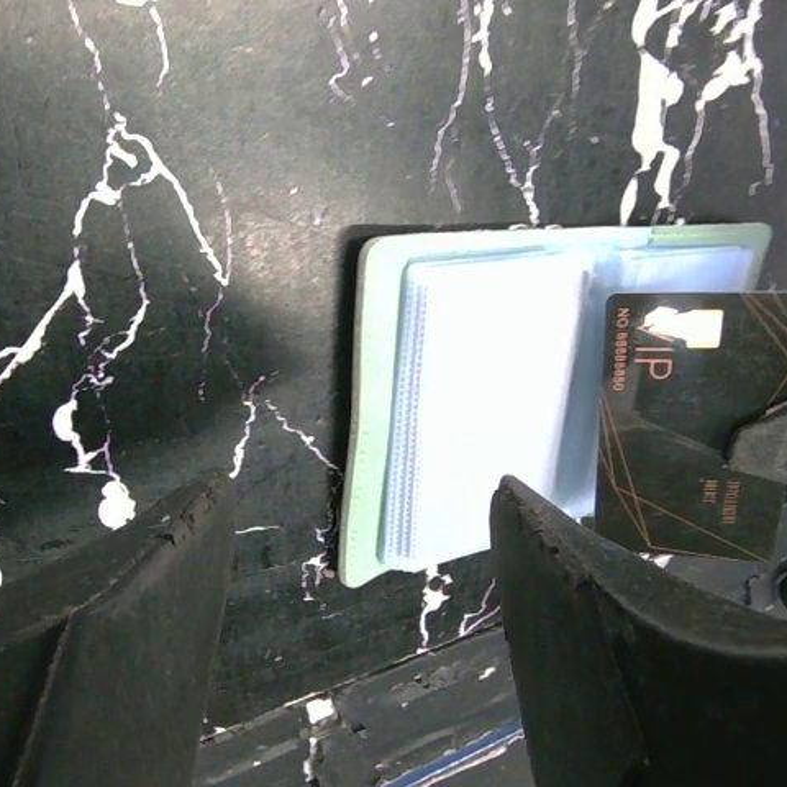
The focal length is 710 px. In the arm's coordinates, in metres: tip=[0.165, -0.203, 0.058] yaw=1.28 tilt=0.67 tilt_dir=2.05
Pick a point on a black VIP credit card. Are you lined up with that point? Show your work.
Black VIP credit card: at (704, 348)
Where the gripper would land if lowered straight down: (279, 407)
Error right in the picture ~ 0.111 m
Error up in the picture ~ 0.009 m
Picture right, in the arm's axes = (cos(yaw), sin(yaw)) = (cos(1.28), sin(1.28)) = (0.287, 0.958)
Picture up, in the arm's axes = (-sin(yaw), cos(yaw)) = (-0.958, 0.287)
Move = error right * picture right + error up * picture up = 0.111 * (0.287, 0.958) + 0.009 * (-0.958, 0.287) = (0.023, 0.109) m
Target = tip + move = (0.165, -0.203) + (0.023, 0.109) = (0.188, -0.094) m
Length of the move = sqrt(0.023**2 + 0.109**2) = 0.111 m
Lined up (within 0.02 m)? 0.111 >= 0.02, so no
